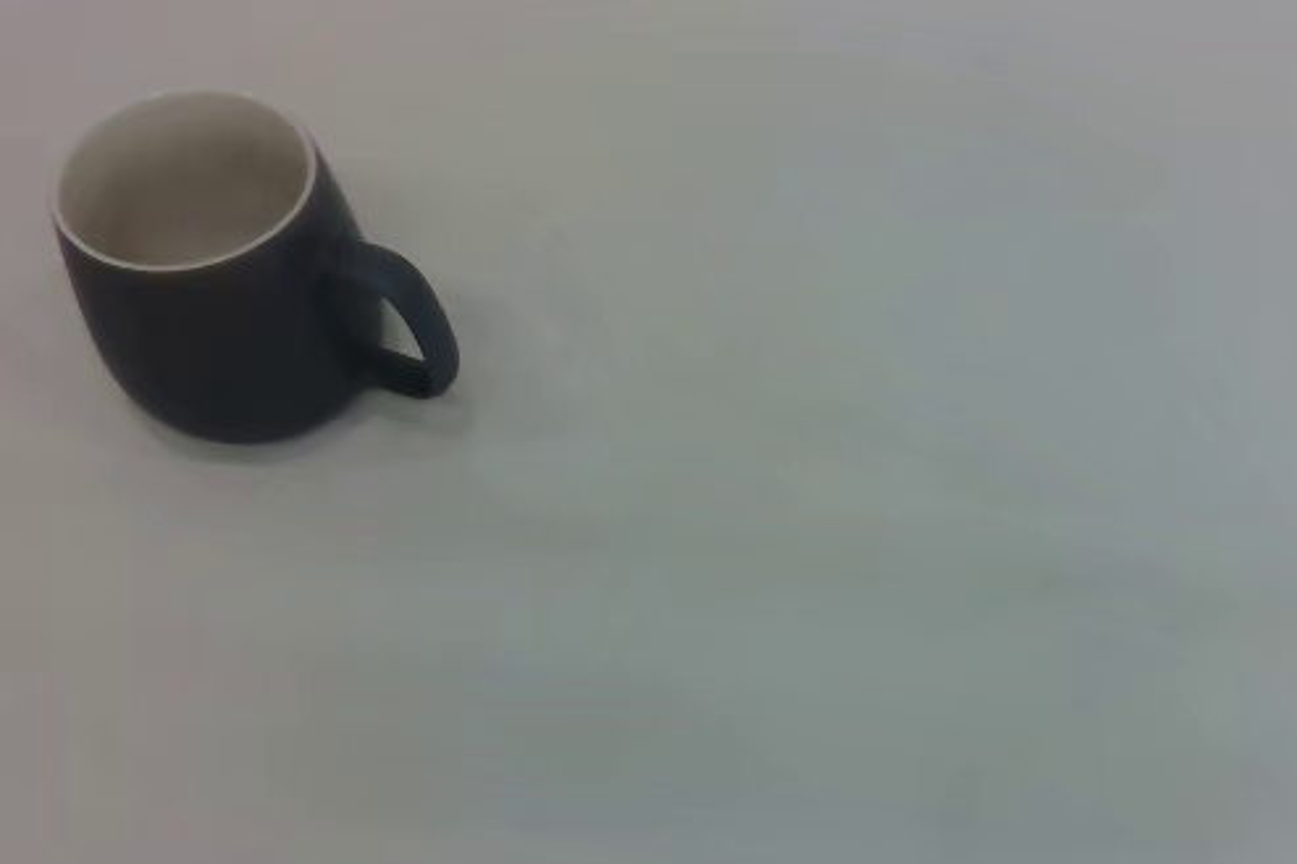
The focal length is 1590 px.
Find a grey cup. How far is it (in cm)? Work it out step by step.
Position in the image: (224, 261)
Edges: (95, 345), (354, 216)
Size in pixels = √((354 - 95)² + (345 - 216)²) = 289 px
Physical size ≈ 9.4 cm
Distance from the camera = focal length · physical size / size in pixels = 1590 · 9.4 / 289 = 51.7 cm
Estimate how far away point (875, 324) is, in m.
0.590
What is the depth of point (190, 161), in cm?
53.2
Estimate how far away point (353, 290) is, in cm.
51.6
